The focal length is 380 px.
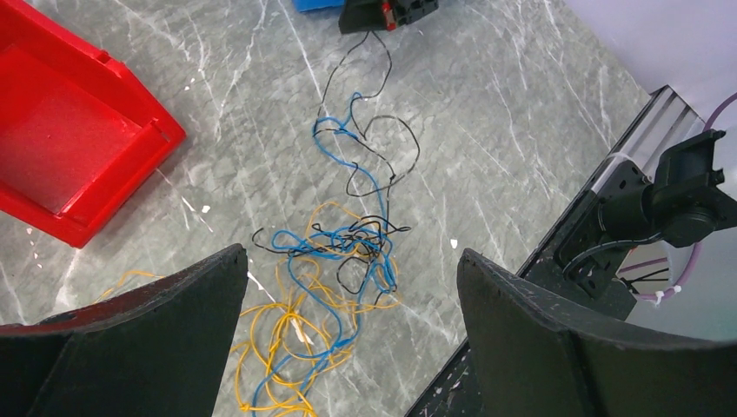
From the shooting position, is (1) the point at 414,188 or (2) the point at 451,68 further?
(2) the point at 451,68

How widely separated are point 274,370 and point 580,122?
48.1cm

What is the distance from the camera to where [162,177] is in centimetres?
32.8

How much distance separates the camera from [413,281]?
0.369m

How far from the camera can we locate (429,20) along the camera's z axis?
47.2 cm

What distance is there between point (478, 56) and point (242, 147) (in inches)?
12.60

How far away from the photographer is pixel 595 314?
84mm

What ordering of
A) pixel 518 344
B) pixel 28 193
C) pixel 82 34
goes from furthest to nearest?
pixel 82 34, pixel 28 193, pixel 518 344

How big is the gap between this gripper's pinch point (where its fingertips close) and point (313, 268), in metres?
0.203

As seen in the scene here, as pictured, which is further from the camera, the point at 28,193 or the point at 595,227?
the point at 595,227

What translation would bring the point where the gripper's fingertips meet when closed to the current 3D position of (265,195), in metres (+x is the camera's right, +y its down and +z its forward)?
(-0.089, -0.032, 0.201)

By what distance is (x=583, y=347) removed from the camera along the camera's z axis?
6.2 cm

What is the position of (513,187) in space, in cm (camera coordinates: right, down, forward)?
(17.0, -2.8, 43.7)

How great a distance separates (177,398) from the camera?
9.5 centimetres

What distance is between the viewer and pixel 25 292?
0.277 meters

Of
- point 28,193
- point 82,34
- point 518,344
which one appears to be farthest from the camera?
point 82,34

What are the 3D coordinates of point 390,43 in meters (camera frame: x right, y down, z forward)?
(0.027, -0.199, 0.444)

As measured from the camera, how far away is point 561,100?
0.502 metres

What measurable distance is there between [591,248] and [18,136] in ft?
1.842

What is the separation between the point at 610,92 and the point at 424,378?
483mm

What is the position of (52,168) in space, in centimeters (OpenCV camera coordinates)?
(-25.8, -3.5, 30.3)

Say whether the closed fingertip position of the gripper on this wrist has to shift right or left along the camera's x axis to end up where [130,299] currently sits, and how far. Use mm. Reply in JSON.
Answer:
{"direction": "left", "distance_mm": 51}

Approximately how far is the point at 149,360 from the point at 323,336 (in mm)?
260

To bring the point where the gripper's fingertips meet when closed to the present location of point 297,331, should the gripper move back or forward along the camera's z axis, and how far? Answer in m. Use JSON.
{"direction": "forward", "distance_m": 0.176}

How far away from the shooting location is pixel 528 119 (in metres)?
0.474

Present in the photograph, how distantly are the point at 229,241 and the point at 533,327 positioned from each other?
294 mm
